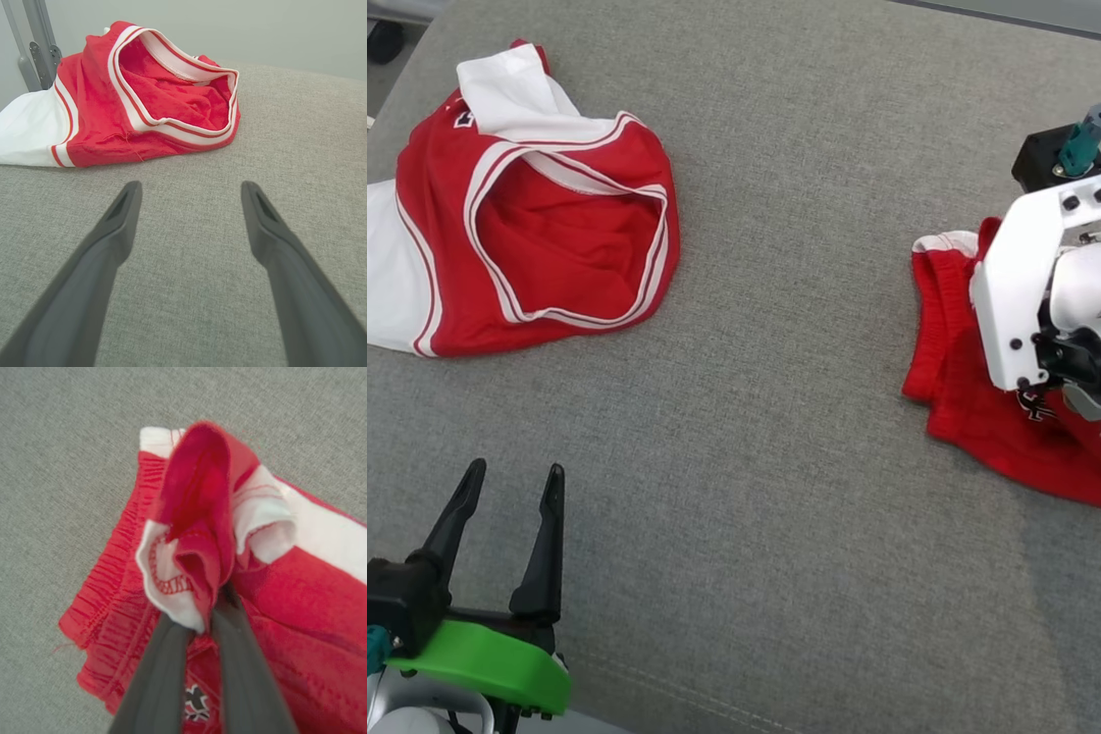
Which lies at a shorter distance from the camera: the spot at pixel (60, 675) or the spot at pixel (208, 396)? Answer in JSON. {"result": "spot at pixel (208, 396)"}
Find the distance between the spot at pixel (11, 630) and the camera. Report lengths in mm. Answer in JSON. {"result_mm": 159}
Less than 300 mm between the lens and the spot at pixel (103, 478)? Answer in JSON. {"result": true}
